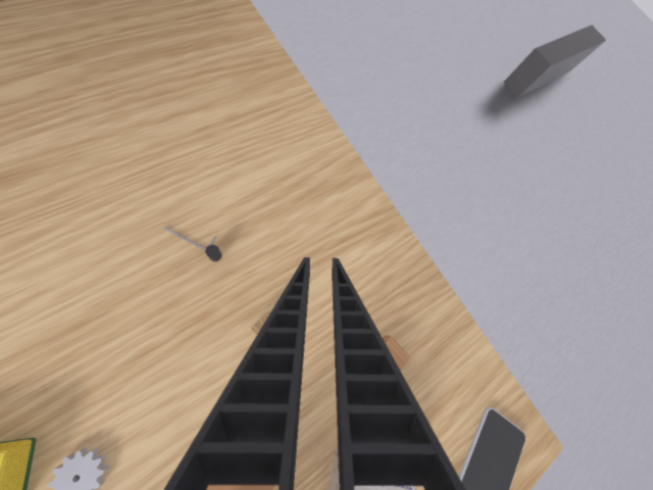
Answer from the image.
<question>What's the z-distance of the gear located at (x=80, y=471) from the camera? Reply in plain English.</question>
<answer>316 millimetres or so.</answer>
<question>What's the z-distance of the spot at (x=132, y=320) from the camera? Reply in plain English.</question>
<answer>381 millimetres or so.</answer>
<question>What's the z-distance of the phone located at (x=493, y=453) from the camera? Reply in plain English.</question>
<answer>413 millimetres or so.</answer>
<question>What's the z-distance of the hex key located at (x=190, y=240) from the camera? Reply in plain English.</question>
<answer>424 millimetres or so.</answer>
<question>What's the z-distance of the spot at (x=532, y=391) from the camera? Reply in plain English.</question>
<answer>1283 millimetres or so.</answer>
